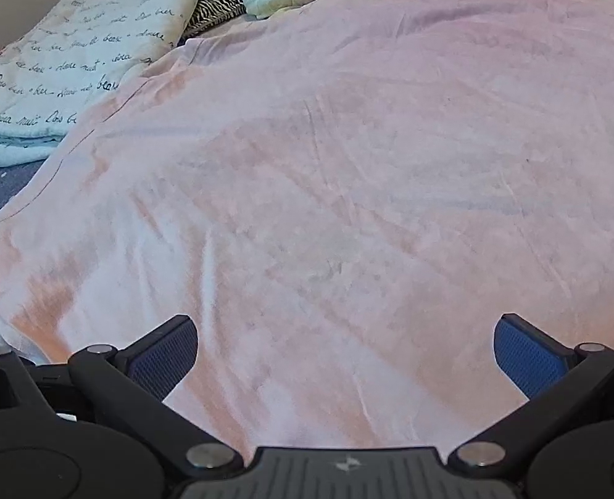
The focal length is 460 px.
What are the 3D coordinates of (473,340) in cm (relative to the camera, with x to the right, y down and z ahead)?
(8.1, 4.6, 21.3)

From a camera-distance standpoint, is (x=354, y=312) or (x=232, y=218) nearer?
(x=354, y=312)

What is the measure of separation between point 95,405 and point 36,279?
248mm

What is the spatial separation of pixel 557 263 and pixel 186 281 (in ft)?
0.706

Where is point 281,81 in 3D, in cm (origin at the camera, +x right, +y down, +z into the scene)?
(-2.7, -16.1, 42.2)

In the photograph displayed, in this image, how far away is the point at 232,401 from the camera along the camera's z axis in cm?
21.4

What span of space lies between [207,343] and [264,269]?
0.183 ft

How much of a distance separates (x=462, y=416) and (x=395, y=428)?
0.031 meters

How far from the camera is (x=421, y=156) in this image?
307 millimetres

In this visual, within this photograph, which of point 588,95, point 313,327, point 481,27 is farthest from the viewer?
point 481,27

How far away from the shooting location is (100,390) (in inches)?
3.18

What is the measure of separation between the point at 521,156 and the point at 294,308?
187 millimetres

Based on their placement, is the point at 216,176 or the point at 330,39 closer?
the point at 216,176

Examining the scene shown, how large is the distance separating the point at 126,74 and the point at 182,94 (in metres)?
0.139

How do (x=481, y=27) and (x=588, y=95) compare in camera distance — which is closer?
(x=588, y=95)

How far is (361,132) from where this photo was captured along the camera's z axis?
335 mm

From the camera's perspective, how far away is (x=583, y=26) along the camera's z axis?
403 millimetres

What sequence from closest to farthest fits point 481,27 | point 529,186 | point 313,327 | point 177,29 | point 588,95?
point 313,327 → point 529,186 → point 588,95 → point 481,27 → point 177,29

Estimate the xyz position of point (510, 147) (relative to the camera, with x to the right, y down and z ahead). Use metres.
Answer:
(0.144, -0.071, 0.297)

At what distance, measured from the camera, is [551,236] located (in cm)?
24.3

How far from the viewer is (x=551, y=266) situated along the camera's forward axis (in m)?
0.230

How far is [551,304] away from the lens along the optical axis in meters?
0.215

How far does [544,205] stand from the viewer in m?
0.259
